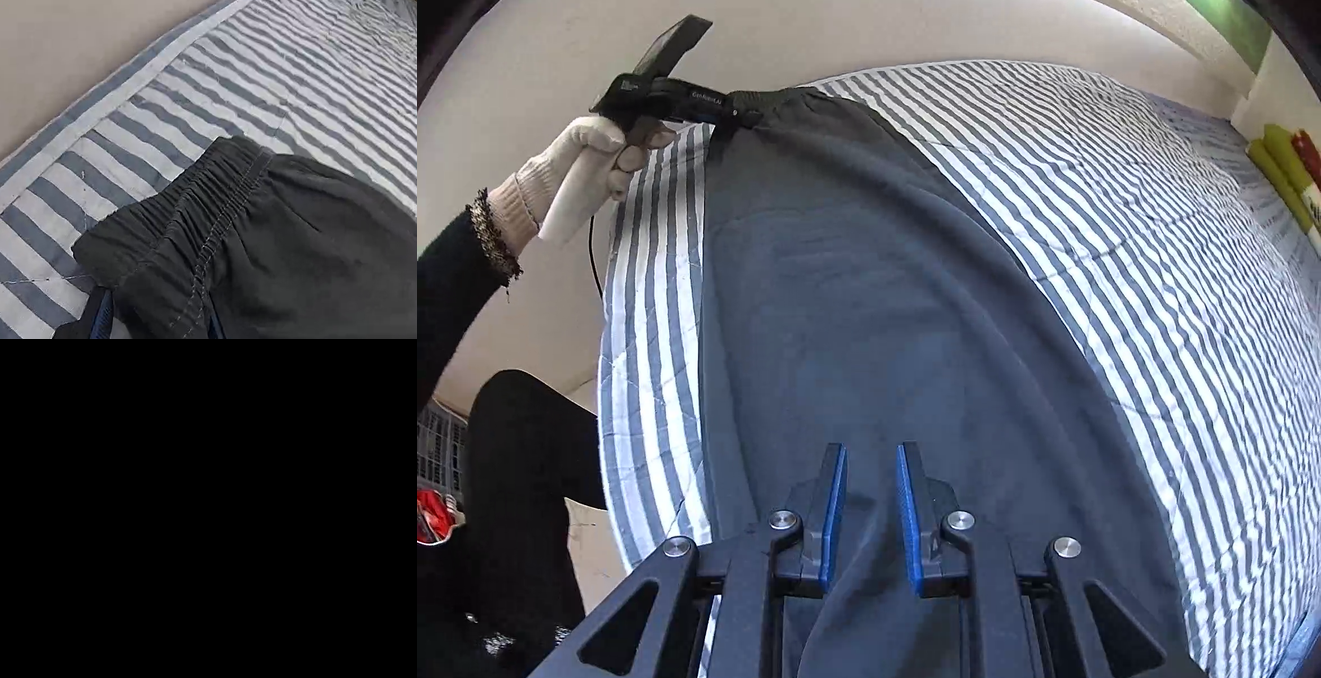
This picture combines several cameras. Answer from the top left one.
Check if the blue-and-white striped bed at (372, 57) is closer to camera than the spot at (181, 31).
A: Yes
B: No

B

Depth to the spot at (229, 7), please.
A: 48.7 centimetres
B: 32.3 centimetres

B

Please tell me whether the spot at (276, 145) or the spot at (170, 233) is farther from the camera.
A: the spot at (170, 233)
B: the spot at (276, 145)

B

i need the depth for the spot at (58, 263)
A: 13.9 centimetres
B: 9.2 centimetres

A

Is the distance from the camera to the spot at (128, 105) greater than the distance to the spot at (120, 239)?
A: No
B: Yes

B

I want to know how far the blue-and-white striped bed at (372, 57) is from the spot at (58, 263).
A: 38.8 centimetres
B: 85.1 centimetres
C: 57.4 centimetres
D: 26.2 centimetres

A

